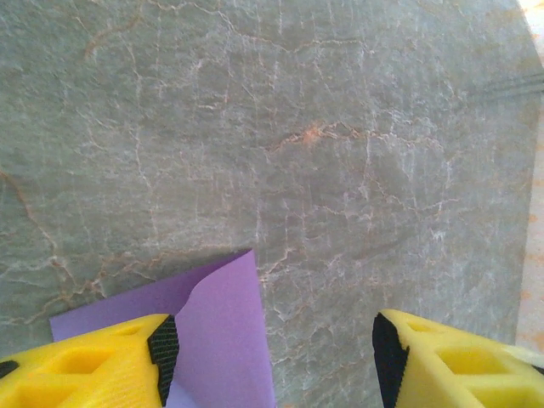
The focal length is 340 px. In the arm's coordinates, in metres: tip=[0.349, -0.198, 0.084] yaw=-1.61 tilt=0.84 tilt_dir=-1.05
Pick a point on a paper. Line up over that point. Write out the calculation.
Paper: pixel (223, 371)
Where the gripper would land: (161, 280)
Offset right in the image ≈ 0.029 m
Offset up in the image ≈ -0.051 m
Image right, in the arm's axes = (cos(yaw), sin(yaw)) = (cos(-1.61), sin(-1.61)) = (-0.039, -0.999)
Image up, in the arm's axes = (-sin(yaw), cos(yaw)) = (0.999, -0.039)
Move = offset right · image right + offset up · image up = 0.029 · (-0.039, -0.999) + (-0.051) · (0.999, -0.039) = (-0.052, -0.027) m
New position = tip + move = (0.349, -0.198) + (-0.052, -0.027) = (0.297, -0.225) m
Distance to move = √((-0.052)² + (-0.027)²) = 0.059 m
Lined up already (within 0.02 m)? 0.059 ≥ 0.02, so no
